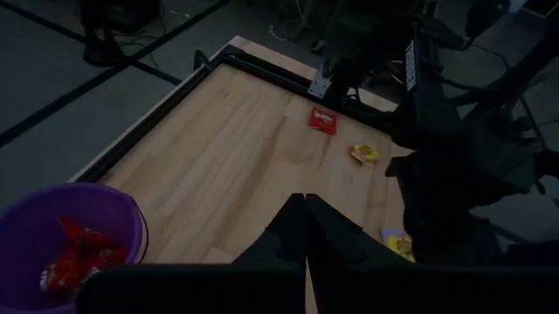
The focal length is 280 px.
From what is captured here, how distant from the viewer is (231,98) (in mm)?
783

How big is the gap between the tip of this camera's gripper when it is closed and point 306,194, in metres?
0.538

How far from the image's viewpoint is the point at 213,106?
0.744 meters

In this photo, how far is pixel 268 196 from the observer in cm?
61.1

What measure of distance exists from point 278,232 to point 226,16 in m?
3.158

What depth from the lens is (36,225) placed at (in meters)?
0.373

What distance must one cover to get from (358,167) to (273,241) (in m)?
0.704

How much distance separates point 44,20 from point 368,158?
2.544m

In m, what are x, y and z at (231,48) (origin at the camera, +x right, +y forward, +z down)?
(-0.164, 0.917, -0.363)

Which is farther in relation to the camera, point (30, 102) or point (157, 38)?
point (157, 38)

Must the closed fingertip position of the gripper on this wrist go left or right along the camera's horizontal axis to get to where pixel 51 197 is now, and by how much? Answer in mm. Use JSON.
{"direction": "left", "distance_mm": 321}

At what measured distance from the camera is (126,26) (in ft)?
7.132

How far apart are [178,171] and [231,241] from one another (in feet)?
0.619

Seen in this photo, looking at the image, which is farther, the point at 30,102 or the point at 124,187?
the point at 30,102

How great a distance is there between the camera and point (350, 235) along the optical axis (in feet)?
0.232

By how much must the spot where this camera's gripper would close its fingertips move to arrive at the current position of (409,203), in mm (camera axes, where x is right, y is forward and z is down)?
(133, 205, 30)

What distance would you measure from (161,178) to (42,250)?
0.223 meters

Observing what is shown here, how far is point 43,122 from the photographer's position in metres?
1.510

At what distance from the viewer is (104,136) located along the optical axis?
5.117 ft

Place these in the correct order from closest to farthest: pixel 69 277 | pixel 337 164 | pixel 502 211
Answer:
pixel 69 277
pixel 337 164
pixel 502 211

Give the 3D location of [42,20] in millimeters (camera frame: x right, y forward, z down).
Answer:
(-1734, 2032, -1012)

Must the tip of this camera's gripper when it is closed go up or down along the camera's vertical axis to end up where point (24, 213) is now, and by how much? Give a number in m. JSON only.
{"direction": "down", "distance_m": 0.049}

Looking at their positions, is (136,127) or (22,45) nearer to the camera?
(136,127)

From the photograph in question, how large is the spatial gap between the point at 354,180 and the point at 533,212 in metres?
2.264

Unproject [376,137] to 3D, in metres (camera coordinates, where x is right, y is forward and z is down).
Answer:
(0.286, 0.845, -0.067)

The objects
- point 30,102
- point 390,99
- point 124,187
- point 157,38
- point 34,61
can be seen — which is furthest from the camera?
point 390,99

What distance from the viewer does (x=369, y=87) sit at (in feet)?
9.016
